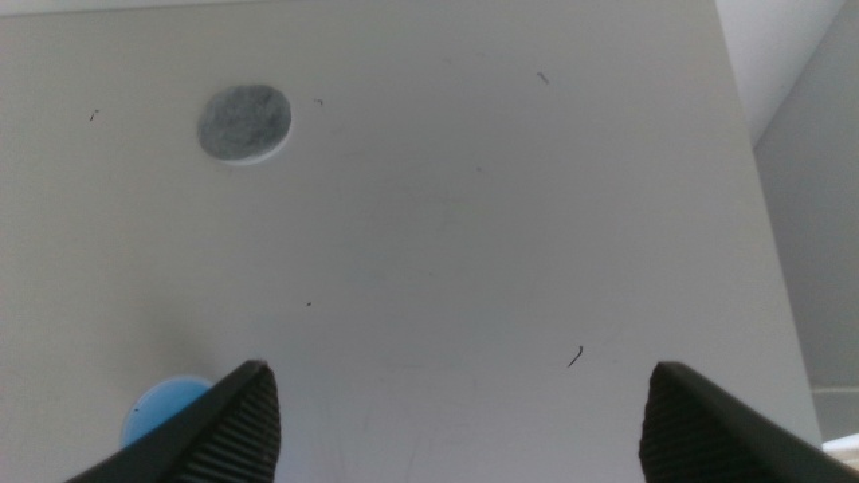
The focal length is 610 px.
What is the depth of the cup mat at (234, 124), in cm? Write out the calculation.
Real size ≈ 9.2 cm
Edge pixels: (197, 124), (290, 124)
Apparent size = 290 - 197 = 93 px
Distance from the camera = focal length × real size / apparent size = 610 × 9.2 / 93 = 60.3 cm
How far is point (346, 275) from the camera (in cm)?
49.5
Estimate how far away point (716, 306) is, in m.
0.444
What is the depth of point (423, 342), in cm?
46.2
